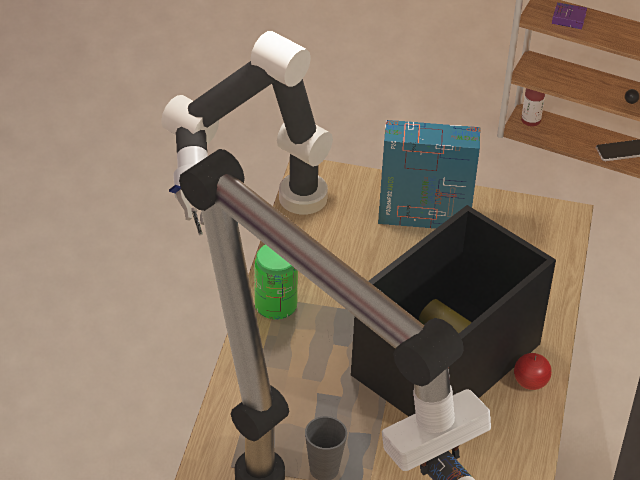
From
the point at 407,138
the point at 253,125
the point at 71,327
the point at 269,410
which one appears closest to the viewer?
the point at 269,410

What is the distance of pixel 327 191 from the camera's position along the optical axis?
3143 millimetres

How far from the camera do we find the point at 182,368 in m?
4.065

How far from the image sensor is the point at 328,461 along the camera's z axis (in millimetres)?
2616

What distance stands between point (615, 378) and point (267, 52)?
1.680 metres

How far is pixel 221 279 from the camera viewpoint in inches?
92.78

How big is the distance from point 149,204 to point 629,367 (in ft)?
4.661

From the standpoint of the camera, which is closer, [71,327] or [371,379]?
[371,379]

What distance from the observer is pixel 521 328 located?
2788mm

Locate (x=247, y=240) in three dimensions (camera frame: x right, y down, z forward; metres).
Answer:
(-0.203, 0.001, 4.411)

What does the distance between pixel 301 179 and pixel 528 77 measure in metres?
1.699

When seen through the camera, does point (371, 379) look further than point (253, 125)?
No

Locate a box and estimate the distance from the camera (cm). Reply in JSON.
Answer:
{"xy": [427, 172], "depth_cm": 301.5}

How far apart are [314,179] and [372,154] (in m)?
1.599

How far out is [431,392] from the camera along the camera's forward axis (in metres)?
2.121

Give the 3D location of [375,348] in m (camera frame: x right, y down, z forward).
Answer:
(0.096, 0.188, 2.731)

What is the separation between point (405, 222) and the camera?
311.1 cm

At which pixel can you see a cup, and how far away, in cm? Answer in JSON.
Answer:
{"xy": [325, 446], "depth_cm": 267.7}

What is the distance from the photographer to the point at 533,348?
2.885 meters
